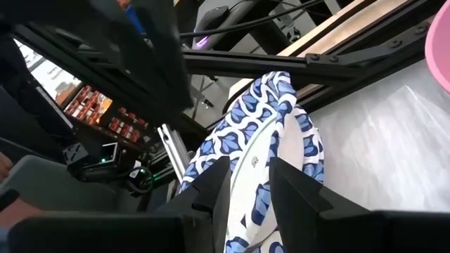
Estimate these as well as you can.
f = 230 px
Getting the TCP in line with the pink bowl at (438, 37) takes 5.3 inches right and 2.4 inches up.
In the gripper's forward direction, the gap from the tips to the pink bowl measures 2.9 inches.
